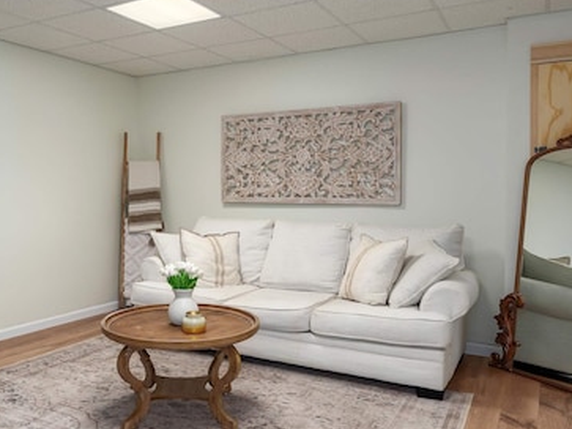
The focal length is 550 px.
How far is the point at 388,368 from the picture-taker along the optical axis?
3.29 metres

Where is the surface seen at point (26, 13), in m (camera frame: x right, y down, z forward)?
(-1.71, -1.33, 3.38)

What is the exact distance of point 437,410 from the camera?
10.1ft

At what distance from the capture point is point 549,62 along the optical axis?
3.83m

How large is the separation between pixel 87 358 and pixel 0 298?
1.00m

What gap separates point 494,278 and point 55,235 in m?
3.49

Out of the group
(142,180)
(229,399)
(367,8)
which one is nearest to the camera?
(229,399)

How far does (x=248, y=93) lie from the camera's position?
16.2 feet

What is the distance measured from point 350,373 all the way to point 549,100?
220 cm

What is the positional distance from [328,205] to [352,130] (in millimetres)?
646

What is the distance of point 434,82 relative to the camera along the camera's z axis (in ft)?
14.1

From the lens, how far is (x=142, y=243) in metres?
5.13

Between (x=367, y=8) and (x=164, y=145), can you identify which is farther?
(x=164, y=145)

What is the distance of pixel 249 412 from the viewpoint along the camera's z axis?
288 centimetres

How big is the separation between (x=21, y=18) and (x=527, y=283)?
3784mm

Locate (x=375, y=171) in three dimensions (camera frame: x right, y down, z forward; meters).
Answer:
(0.69, -0.34, 4.46)

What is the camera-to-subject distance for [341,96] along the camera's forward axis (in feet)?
15.0

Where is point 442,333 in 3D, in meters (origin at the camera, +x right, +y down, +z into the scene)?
(0.84, 0.66, 3.18)

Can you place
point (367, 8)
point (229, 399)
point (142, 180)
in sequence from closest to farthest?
point (229, 399) < point (367, 8) < point (142, 180)

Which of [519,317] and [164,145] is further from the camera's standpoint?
[164,145]

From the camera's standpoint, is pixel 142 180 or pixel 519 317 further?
pixel 142 180

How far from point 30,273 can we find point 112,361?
50.2 inches

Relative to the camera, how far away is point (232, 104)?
5.01 meters
